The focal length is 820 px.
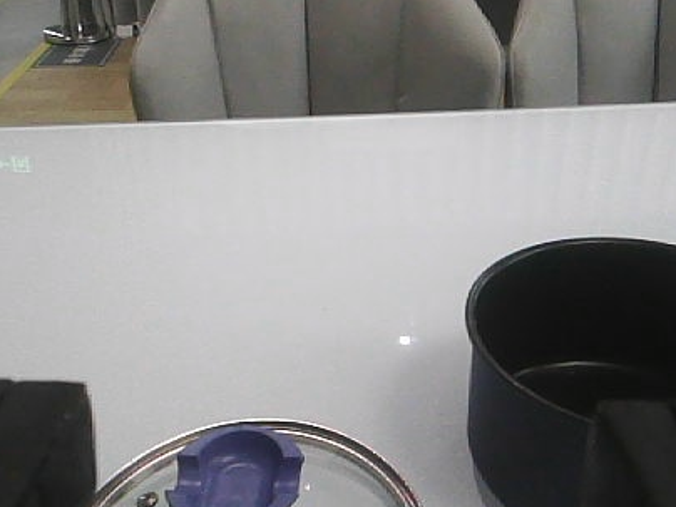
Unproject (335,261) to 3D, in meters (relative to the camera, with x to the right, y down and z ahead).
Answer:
(-0.002, 0.006, 0.628)

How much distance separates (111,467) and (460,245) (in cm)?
32.3

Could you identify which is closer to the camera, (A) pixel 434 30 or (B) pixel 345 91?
(A) pixel 434 30

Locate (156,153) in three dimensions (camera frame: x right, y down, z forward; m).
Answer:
(-0.180, -0.099, 0.816)

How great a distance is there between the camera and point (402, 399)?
48.5cm

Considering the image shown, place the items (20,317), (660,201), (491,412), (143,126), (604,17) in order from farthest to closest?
(604,17)
(143,126)
(660,201)
(20,317)
(491,412)

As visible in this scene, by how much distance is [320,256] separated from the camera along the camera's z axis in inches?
25.06

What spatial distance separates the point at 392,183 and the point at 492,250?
14.7 cm

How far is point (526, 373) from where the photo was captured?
19.36 inches

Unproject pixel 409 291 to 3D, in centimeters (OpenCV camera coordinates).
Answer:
(5.1, 2.8, 58.8)

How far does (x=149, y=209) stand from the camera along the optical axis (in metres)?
0.711

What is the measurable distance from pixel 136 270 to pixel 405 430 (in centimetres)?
26.6

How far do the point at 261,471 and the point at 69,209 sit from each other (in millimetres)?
420

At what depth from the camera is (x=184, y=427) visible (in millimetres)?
470

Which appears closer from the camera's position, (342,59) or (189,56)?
(189,56)

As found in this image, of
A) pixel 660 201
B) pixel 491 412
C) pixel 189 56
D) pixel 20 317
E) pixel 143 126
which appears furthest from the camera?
pixel 189 56

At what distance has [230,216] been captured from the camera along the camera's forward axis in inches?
27.47

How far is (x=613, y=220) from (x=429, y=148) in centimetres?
21.1

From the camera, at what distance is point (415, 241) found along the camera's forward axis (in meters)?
0.654

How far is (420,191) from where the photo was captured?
733mm

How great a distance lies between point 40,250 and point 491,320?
37.7 centimetres

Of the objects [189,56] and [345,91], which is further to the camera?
[345,91]

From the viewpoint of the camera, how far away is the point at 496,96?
108.7 centimetres
